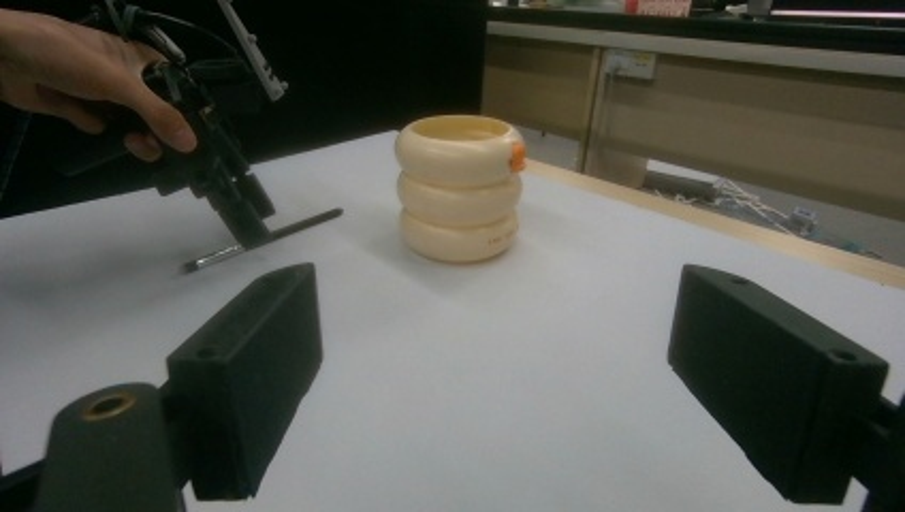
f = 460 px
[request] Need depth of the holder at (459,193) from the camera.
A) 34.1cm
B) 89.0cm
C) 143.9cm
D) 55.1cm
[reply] A
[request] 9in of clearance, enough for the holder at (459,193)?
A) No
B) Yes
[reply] B
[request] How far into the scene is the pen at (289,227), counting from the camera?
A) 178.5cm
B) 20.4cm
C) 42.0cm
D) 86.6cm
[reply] C
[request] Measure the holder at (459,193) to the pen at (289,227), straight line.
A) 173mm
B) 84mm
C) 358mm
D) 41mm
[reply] A
